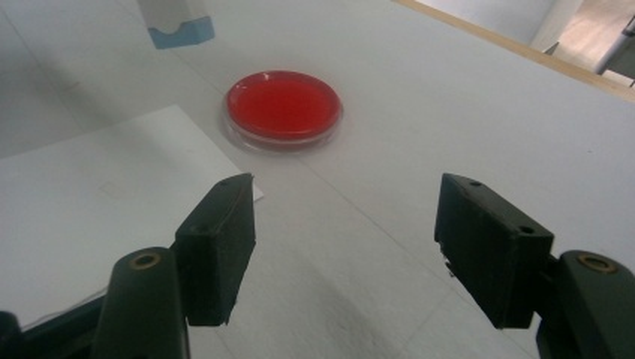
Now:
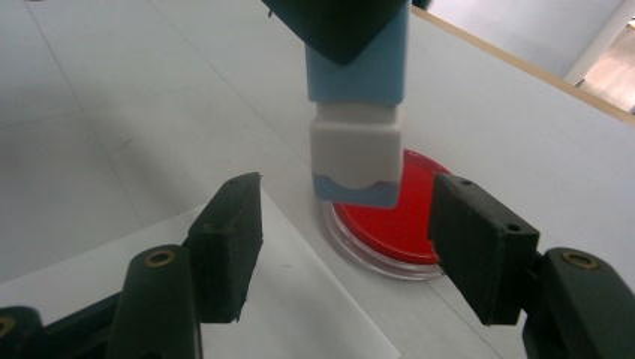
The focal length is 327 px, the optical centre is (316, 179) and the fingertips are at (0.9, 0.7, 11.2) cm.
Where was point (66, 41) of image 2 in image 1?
[25, 18]
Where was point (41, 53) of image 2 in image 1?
[4, 27]
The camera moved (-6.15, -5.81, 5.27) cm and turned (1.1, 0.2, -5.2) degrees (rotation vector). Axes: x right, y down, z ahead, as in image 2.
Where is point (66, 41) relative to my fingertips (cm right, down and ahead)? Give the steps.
Match in image 1: (25, 18)
Lens distortion: small
Corrected for the turn = (25, 18) rotated by (-1.1, -0.2, 5.2) degrees = (41, 0)
Parallax in y = 0 - 41 = -41 px
Pixels from centre = 0 - 179 = -179 px
Depth = (focal length * move down - pixels from centre * move ahead) / parallax = (327 * (-5.81) - (-179) * 5.27) / (-41) = (-1899.87 - (-943.33)) / (-41) = -956.54 / (-41) = 23.3 cm
Right of the camera ≈ -18.1 cm
Down from the camera ≈ -10.0 cm
From the fingertips = (right, down, depth) - fingertips = (-18.1, -10.0, 23.3) - (0.9, 0.7, 11.2) = (-19.0, -10.7, 12.1) cm
Is that point where the fingertips would close? no
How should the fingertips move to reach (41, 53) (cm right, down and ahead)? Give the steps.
Match in image 1: (4, 27)
Lens distortion: small
Corrected for the turn = (4, 27) rotated by (-1.1, -0.2, 5.2) degrees = (19, 7)
Parallax in y = 7 - 53 = -46 px
Pixels from centre = 7 - 179 = -172 px
Depth = (focal length * move down - pixels from centre * move ahead) / parallax = (327 * (-5.81) - (-172) * 5.27) / (-46) = (-1899.87 - (-906.44)) / (-46) = -993.43 / (-46) = 21.6 cm
Right of the camera ≈ -18.4 cm
Down from the camera ≈ -8.4 cm
From the fingertips = (right, down, depth) - fingertips = (-18.4, -8.4, 21.6) - (0.9, 0.7, 11.2) = (-19.3, -9.1, 10.4) cm
Is that point where the fingertips would close? no
